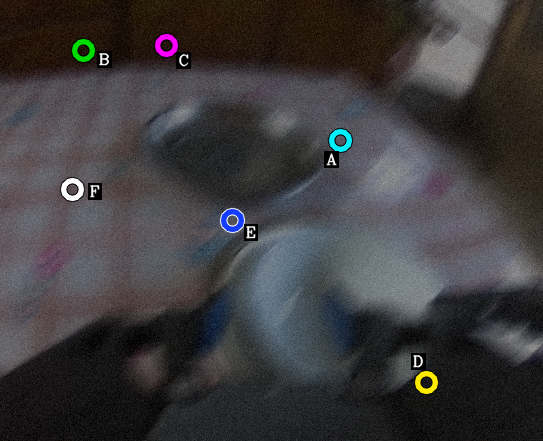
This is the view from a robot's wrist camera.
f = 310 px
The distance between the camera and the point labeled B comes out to 579 mm.
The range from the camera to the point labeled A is 462 mm.
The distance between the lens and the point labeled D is 57 mm.
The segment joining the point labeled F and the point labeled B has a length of 563 mm.
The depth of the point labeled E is 292 mm.
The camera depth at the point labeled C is 645 mm.
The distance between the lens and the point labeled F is 275 mm.
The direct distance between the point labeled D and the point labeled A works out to 443 mm.
